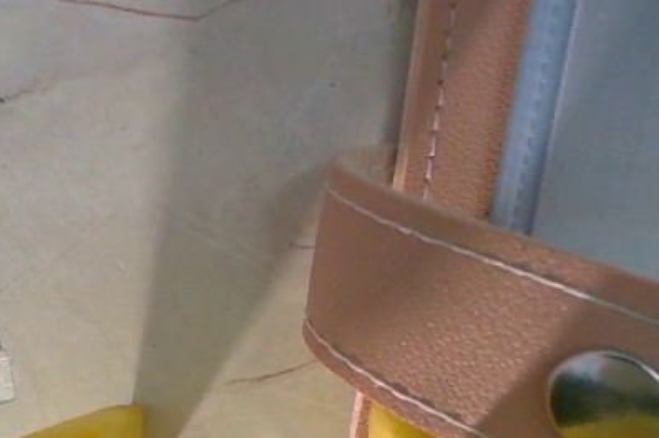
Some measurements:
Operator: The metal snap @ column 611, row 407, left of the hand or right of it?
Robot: right
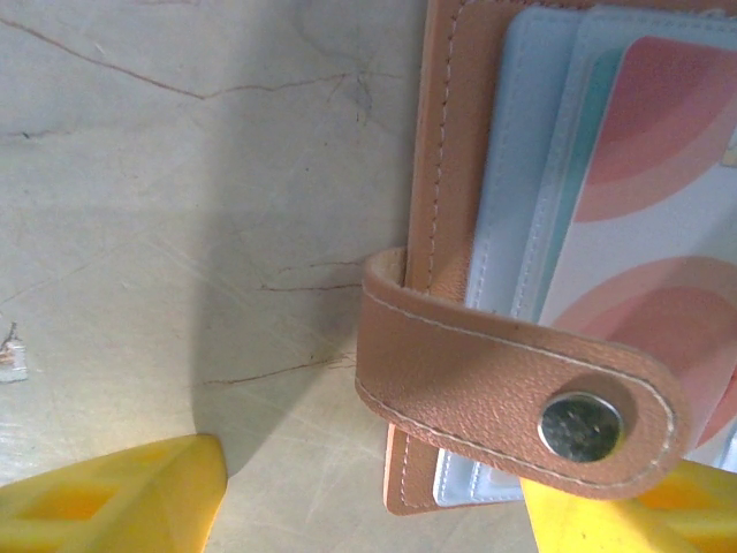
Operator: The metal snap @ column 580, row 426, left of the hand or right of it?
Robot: right
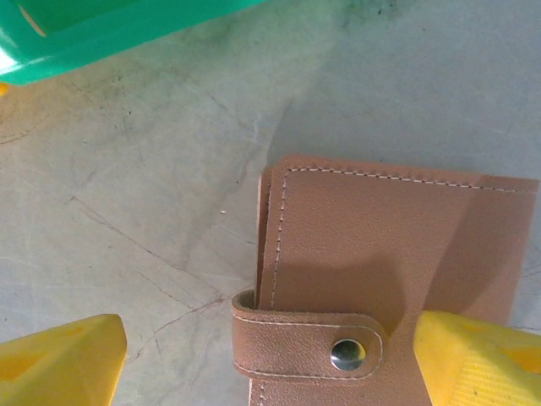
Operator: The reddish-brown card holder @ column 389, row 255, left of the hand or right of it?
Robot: right
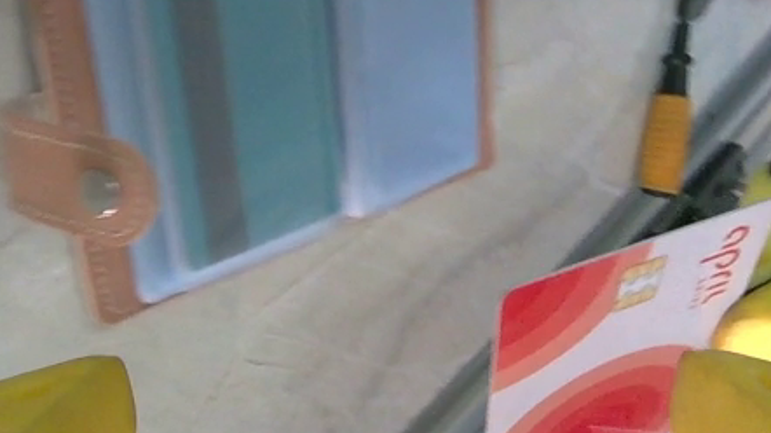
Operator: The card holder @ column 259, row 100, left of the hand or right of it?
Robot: left
